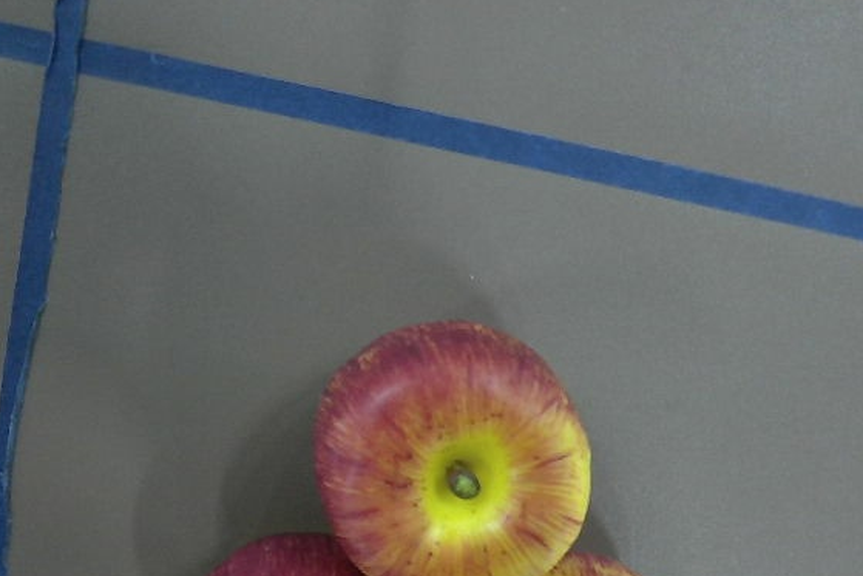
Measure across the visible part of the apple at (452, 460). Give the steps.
Physical span ≈ 6.4 cm
Edges: (338, 537), (563, 387)
Apparent span = sqrt((563 - 338)^2 + (537 - 387)^2) = 270 px
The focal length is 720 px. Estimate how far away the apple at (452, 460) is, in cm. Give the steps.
Depth = focal length * physical span / apparent span = 720 * 6.4 / 270 = 17.1 cm
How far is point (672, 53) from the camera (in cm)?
21.0
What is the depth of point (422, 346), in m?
0.17
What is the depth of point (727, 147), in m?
0.21
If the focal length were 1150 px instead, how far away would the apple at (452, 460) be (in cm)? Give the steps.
Depth = focal length * physical span / apparent span = 1150 * 6.4 / 270 = 27.3 cm
